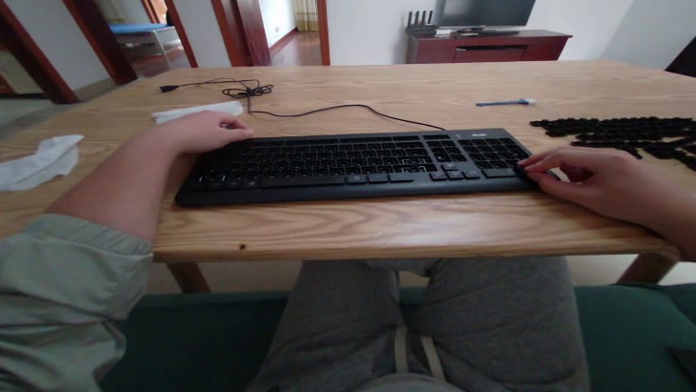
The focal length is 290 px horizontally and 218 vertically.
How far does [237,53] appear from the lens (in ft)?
7.841

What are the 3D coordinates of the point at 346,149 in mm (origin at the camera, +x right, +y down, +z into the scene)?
(-2, -81, 380)

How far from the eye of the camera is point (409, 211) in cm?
31.8

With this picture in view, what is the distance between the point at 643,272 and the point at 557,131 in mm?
610

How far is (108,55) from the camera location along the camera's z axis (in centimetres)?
223.7

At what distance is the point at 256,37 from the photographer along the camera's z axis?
2.540 meters

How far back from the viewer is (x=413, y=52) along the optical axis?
2.008 meters

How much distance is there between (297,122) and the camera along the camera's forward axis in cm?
47.6

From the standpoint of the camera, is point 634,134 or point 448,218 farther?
point 634,134

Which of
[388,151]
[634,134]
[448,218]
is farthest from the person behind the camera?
[634,134]

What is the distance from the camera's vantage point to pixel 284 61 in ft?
13.491

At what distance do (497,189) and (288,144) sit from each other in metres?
0.268

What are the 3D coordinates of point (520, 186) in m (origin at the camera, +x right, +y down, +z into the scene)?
(0.193, -0.015, 0.337)

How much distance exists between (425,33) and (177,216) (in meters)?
2.482

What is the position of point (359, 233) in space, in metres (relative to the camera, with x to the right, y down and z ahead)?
(0.011, 0.044, 0.296)

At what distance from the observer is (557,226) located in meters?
0.297

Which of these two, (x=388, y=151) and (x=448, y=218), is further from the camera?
(x=388, y=151)

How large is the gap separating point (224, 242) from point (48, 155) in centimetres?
35.0

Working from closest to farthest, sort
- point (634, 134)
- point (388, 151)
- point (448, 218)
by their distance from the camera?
point (448, 218), point (388, 151), point (634, 134)

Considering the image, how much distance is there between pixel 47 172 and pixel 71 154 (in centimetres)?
5.4

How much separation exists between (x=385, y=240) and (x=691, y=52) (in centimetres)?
275.8

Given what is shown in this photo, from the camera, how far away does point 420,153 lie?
0.373 m
